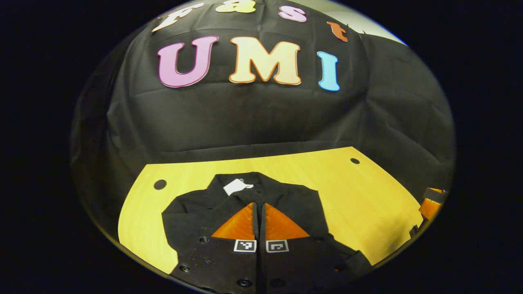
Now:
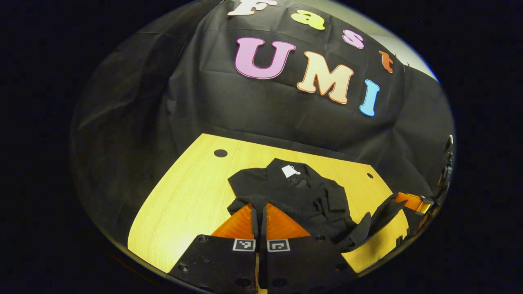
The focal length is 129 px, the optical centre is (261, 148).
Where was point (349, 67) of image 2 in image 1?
[293, 43]
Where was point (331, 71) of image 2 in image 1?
[269, 51]
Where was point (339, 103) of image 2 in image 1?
[291, 85]
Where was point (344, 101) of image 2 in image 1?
[296, 81]
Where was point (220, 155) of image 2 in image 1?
[159, 187]
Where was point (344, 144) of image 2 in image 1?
[314, 131]
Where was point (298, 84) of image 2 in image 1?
[231, 76]
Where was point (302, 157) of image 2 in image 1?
[257, 163]
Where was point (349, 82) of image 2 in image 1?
[296, 58]
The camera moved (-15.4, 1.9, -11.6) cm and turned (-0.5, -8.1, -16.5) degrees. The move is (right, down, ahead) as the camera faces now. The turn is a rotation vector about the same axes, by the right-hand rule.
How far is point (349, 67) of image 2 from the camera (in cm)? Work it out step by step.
Same point in image 1: (293, 43)
Lens distortion: too large to triangulate
Depth ≈ 49.7 cm
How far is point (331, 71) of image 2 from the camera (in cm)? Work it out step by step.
Same point in image 1: (269, 51)
Lens distortion: too large to triangulate
Depth ≈ 53.4 cm
